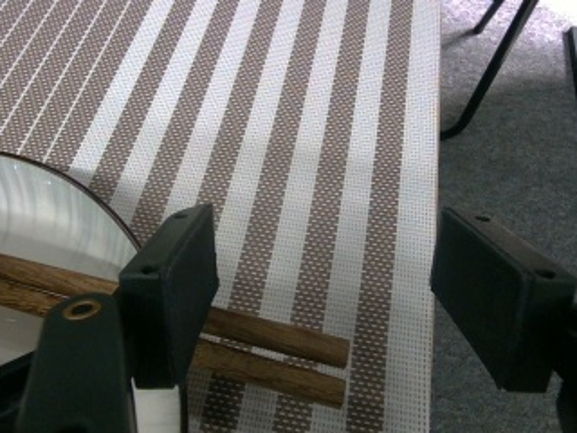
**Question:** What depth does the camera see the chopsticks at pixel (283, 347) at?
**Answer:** 8.9cm.

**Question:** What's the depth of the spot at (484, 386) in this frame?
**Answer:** 70.1cm.

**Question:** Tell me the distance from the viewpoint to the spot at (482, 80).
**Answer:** 76.8cm.

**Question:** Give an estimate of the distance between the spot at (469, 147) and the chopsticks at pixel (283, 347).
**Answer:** 93.7cm.

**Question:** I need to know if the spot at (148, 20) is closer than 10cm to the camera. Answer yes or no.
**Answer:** No.

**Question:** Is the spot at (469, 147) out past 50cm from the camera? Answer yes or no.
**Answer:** Yes.

